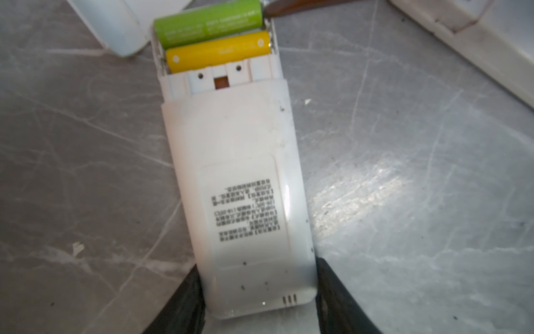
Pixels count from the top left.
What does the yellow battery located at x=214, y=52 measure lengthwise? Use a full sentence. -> In the real world, the longest dimension of the yellow battery located at x=214, y=52 is about 43 mm.
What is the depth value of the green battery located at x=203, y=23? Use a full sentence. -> The distance from the camera to the green battery located at x=203, y=23 is 76 mm.
